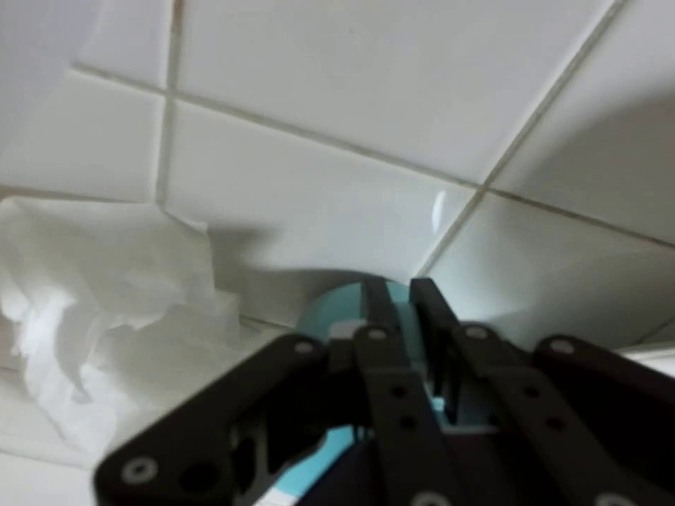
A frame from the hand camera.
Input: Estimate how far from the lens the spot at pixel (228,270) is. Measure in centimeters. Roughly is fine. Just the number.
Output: 22
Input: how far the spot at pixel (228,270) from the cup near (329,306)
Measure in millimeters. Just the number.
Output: 53
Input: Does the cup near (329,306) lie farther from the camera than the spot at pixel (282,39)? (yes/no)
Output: Yes.
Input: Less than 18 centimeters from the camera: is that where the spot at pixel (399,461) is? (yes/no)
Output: Yes.
